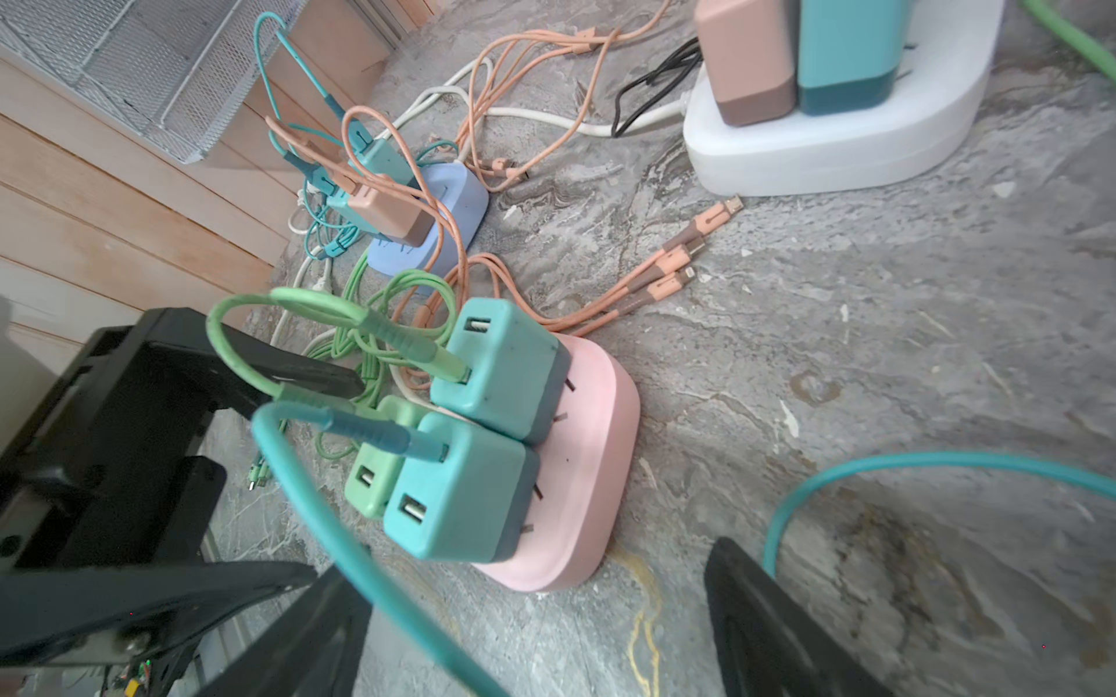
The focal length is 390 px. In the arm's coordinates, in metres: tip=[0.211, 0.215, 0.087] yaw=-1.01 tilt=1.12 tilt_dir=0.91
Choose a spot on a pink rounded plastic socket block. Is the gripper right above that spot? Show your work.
Pink rounded plastic socket block: at (586, 448)
Where the gripper would land: (644, 572)
Offset right in the image ≈ -0.004 m
Offset up in the image ≈ 0.038 m
Image right, in the arm's axes = (cos(yaw), sin(yaw)) = (cos(-1.01), sin(-1.01)) = (0.532, -0.847)
Image up, in the arm's axes = (-sin(yaw), cos(yaw)) = (0.847, 0.532)
Move = offset right * image right + offset up * image up = -0.004 * (0.532, -0.847) + 0.038 * (0.847, 0.532) = (0.030, 0.024) m
New position = tip + move = (0.211, 0.215) + (0.030, 0.024) = (0.241, 0.239) m
Length of the move = sqrt(0.030^2 + 0.024^2) = 0.038 m
Lined up (within 0.02 m)? 0.038 >= 0.02, so no
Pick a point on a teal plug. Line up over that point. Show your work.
Teal plug: at (517, 359)
Where the gripper would land: (644, 572)
Offset right in the image ≈ -0.012 m
Offset up in the image ≈ 0.060 m
Image right, in the arm's axes = (cos(yaw), sin(yaw)) = (cos(-1.01), sin(-1.01)) = (0.532, -0.847)
Image up, in the arm's axes = (-sin(yaw), cos(yaw)) = (0.847, 0.532)
Move = offset right * image right + offset up * image up = -0.012 * (0.532, -0.847) + 0.060 * (0.847, 0.532) = (0.044, 0.042) m
New position = tip + move = (0.211, 0.215) + (0.044, 0.042) = (0.255, 0.257) m
Length of the move = sqrt(0.044^2 + 0.042^2) = 0.061 m
Lined up already (within 0.02 m)? 0.061 >= 0.02, so no
